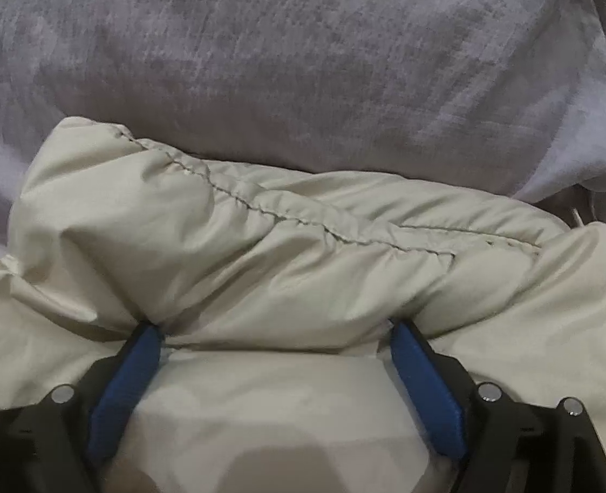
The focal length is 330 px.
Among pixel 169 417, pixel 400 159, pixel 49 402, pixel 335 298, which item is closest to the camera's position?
pixel 49 402

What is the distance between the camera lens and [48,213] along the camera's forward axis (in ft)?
0.25

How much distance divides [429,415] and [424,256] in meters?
0.05

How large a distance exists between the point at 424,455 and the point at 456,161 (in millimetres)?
116

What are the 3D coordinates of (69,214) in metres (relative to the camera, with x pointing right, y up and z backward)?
(-0.065, 0.009, -0.076)

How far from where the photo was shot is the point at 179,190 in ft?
0.30

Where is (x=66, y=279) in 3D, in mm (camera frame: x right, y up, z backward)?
(-72, -11, -82)

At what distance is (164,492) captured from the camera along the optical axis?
62 millimetres

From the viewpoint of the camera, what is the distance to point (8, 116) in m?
0.10

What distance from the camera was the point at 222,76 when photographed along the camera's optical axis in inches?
3.95

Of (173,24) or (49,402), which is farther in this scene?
(173,24)

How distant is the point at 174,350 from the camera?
10.3 centimetres

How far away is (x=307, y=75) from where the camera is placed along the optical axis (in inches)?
4.02

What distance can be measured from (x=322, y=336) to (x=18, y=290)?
10.5 centimetres

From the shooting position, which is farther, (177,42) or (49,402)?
(177,42)

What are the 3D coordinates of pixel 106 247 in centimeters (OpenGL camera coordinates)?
(-5.5, -0.1, -8.1)

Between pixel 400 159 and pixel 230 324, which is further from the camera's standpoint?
pixel 400 159

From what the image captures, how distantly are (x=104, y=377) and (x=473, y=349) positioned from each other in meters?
0.12

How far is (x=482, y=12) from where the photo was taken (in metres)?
0.09

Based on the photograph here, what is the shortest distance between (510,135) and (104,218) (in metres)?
0.16

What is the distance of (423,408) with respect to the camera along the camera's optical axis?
8.4cm

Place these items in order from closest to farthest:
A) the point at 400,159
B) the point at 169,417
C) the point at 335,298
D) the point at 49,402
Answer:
1. the point at 49,402
2. the point at 169,417
3. the point at 335,298
4. the point at 400,159

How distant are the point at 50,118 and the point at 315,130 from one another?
111 mm
